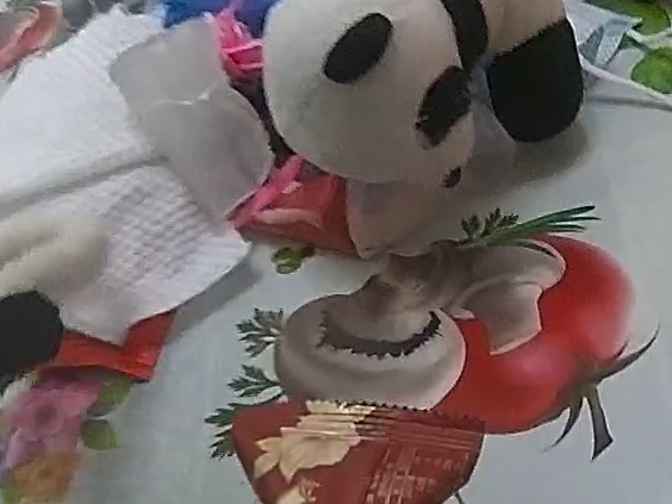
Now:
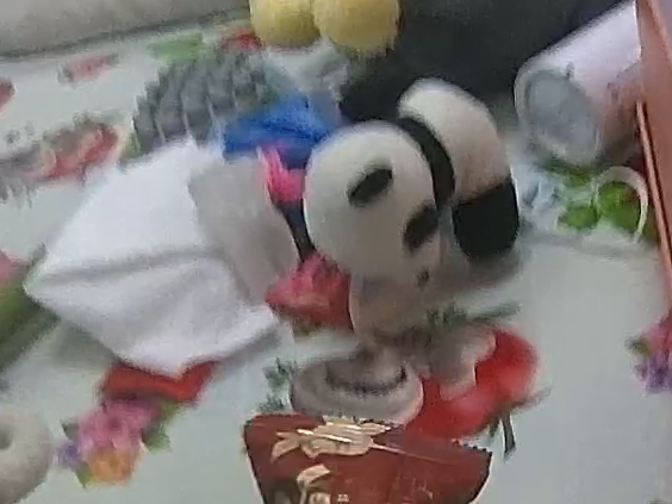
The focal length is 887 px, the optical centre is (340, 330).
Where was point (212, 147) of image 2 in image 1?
[149, 13]
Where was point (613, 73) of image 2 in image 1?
out of view
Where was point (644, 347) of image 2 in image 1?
out of view
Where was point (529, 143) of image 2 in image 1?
out of view
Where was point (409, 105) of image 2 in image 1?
out of view
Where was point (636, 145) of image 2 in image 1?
out of view
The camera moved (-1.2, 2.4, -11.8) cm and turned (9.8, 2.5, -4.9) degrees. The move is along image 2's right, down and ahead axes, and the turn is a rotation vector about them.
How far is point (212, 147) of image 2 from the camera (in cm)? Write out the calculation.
In image 1: (149, 13)
Lens distortion: too large to triangulate
Estimated depth: about 44.4 cm
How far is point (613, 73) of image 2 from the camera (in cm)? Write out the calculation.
In image 1: out of view, so can't triangulate
Estimated depth: about 41.1 cm
